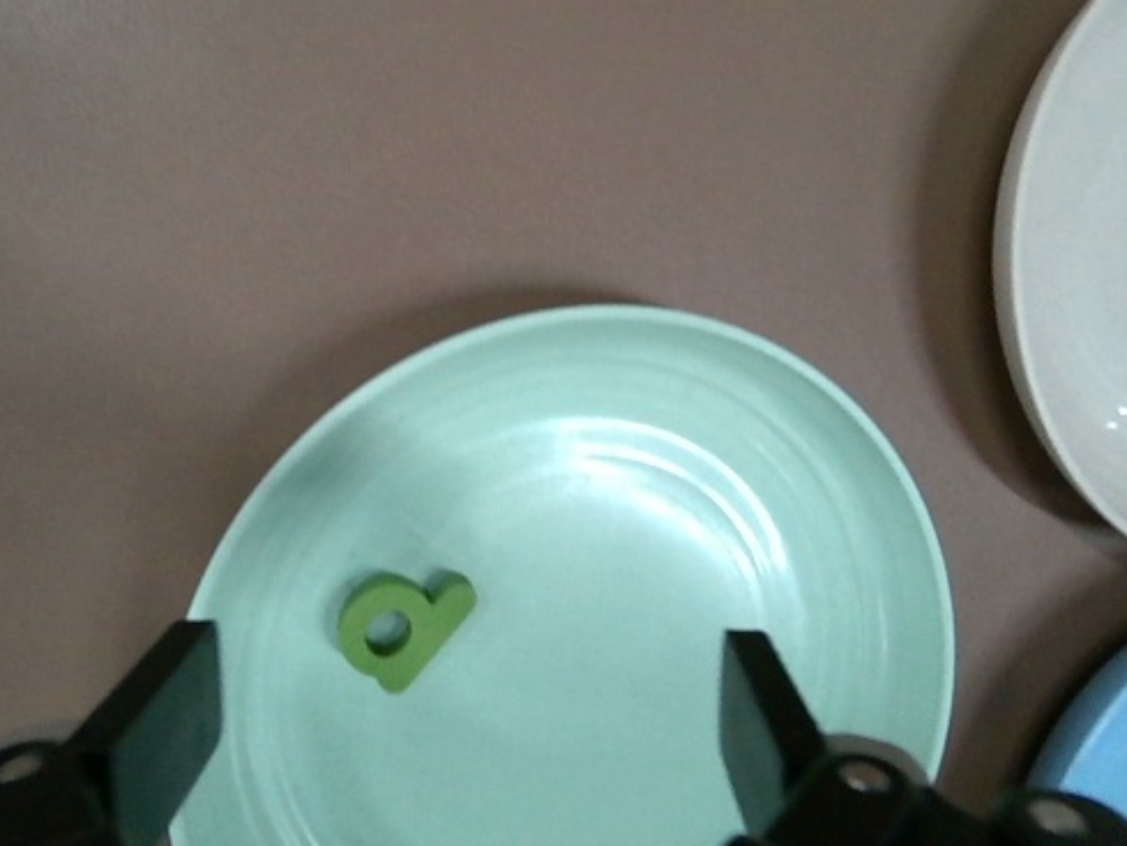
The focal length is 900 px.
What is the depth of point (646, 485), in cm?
23.4
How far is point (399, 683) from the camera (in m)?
0.213
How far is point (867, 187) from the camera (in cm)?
25.2
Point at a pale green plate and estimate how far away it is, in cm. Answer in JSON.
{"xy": [641, 478], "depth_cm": 23.4}
